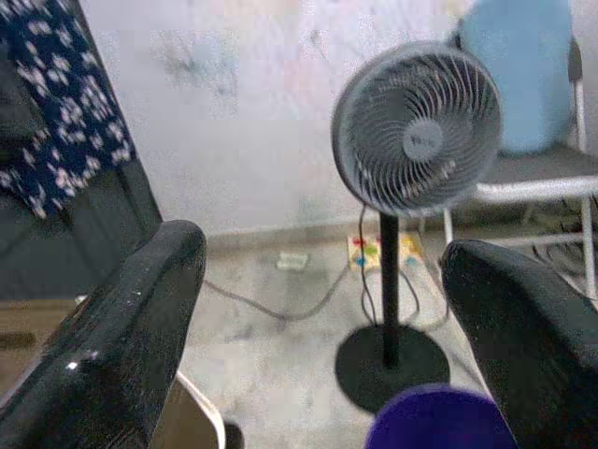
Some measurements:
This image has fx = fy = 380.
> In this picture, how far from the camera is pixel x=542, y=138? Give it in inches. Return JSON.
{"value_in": 41.6}
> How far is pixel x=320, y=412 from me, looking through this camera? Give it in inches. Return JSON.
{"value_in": 35.7}
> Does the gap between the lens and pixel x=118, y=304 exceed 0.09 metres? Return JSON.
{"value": false}
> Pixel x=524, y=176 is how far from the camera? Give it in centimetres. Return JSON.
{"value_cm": 96.9}
